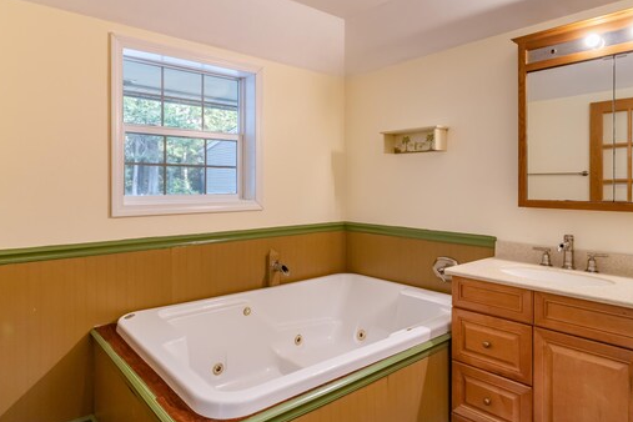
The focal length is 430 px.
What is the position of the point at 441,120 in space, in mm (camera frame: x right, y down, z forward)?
(796, -575, 2724)

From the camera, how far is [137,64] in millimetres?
2526

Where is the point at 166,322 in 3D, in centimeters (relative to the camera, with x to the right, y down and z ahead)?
(-76, 57, 219)

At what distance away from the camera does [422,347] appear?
1.96 m

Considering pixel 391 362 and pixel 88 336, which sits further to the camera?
pixel 88 336

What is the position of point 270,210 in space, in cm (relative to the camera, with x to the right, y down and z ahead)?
(-32, 0, 297)

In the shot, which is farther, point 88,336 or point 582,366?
point 88,336

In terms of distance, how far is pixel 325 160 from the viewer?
130 inches

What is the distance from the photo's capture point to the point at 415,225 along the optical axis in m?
2.91

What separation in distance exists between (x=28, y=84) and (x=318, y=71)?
6.05ft

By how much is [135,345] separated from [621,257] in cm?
226

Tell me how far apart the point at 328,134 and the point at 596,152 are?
183cm

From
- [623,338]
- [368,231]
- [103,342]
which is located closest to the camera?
[623,338]

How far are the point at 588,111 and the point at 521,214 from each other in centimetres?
60

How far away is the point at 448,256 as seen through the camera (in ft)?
8.79

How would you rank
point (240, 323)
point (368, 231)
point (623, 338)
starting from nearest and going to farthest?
1. point (623, 338)
2. point (240, 323)
3. point (368, 231)

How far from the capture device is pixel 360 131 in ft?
10.8

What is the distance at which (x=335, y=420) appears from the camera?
157 cm

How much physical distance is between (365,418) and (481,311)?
74cm

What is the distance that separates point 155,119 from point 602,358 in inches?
99.3

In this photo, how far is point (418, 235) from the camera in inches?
113

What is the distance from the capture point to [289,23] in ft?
8.89

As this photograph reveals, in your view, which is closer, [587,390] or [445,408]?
[587,390]
